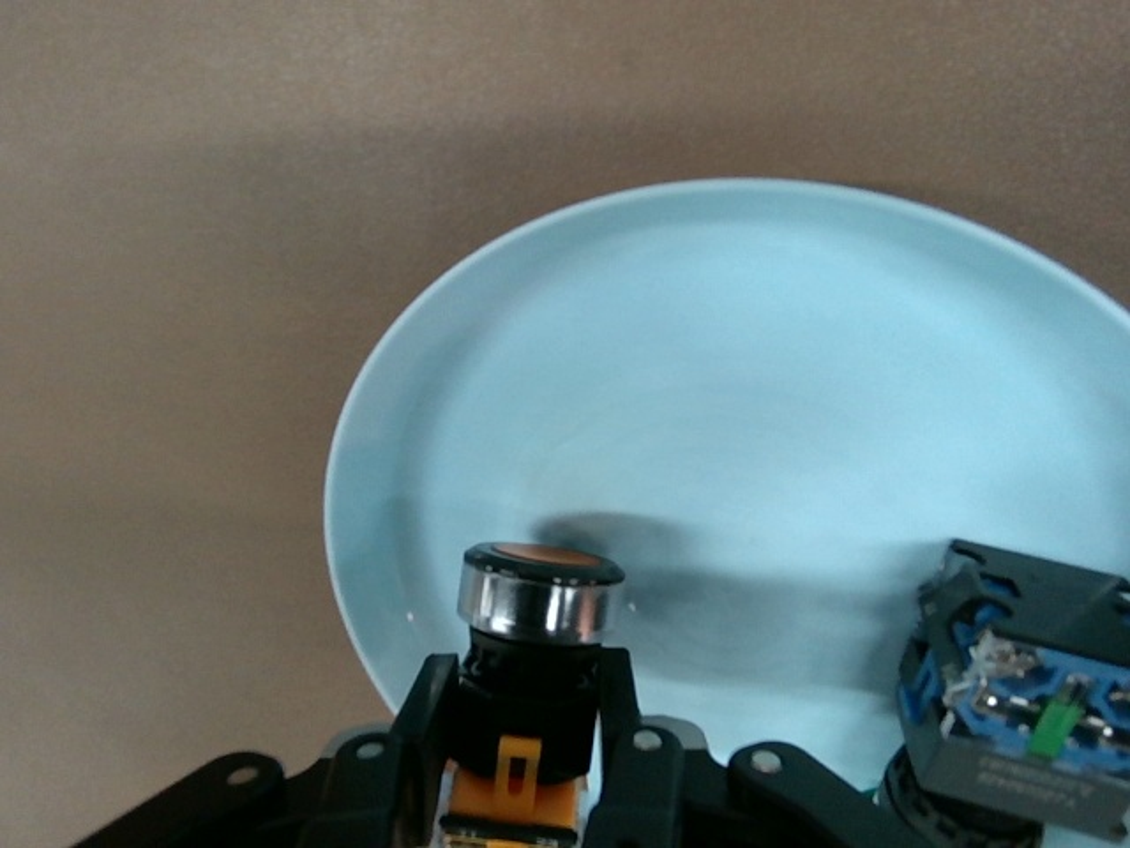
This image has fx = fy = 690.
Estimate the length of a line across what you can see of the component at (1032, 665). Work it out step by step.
Real size ≈ 4.6 cm
Edge pixels: (999, 809), (1057, 562)
Apparent size = √((1057 − 999)² + (809 − 562)²) = 254 px
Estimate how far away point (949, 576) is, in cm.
13.0
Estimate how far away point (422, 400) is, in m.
0.150
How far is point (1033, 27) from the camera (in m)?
0.101
